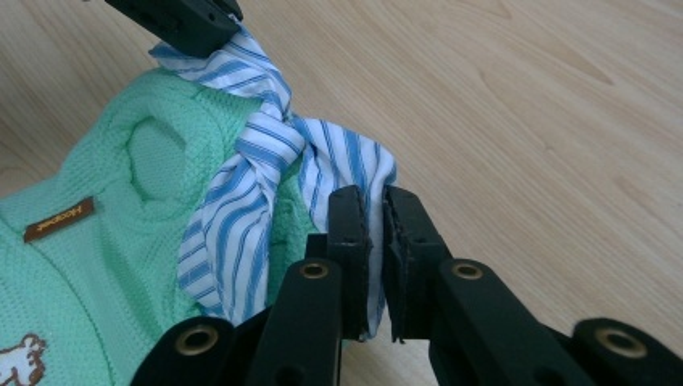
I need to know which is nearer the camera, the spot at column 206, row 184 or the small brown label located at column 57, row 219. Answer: The spot at column 206, row 184.
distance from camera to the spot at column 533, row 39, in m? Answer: 0.213m.
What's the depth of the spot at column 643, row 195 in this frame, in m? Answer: 0.171m.
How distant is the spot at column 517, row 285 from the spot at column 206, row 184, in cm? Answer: 13.7cm.
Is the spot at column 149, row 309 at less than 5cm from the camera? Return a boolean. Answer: False
